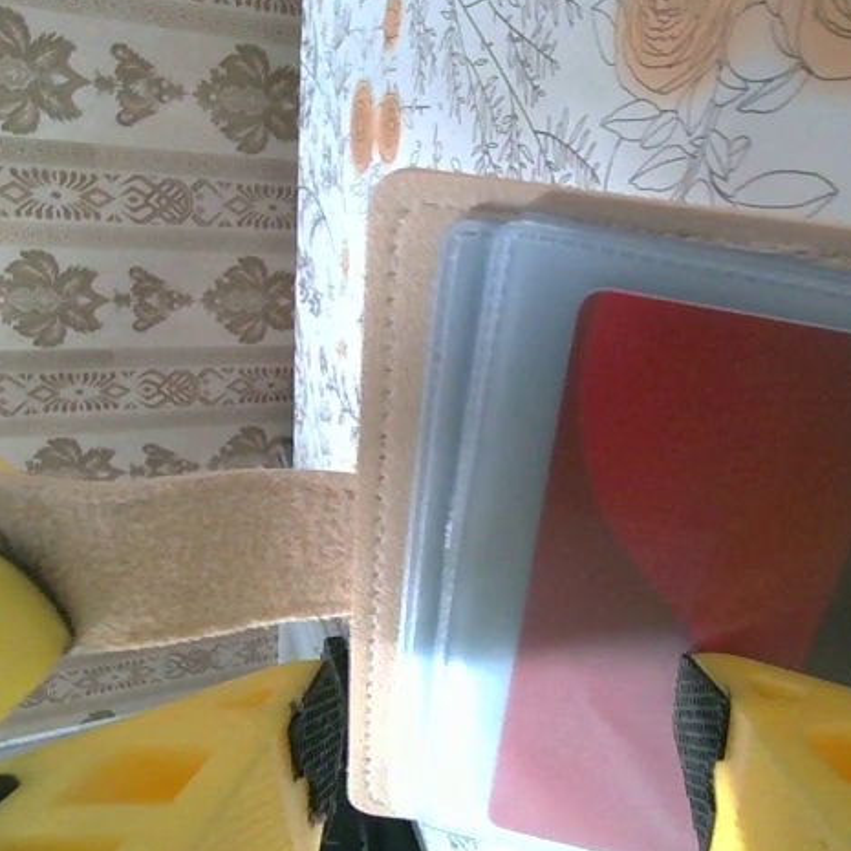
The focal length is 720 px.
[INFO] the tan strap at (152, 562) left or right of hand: left
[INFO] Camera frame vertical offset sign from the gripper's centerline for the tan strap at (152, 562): up
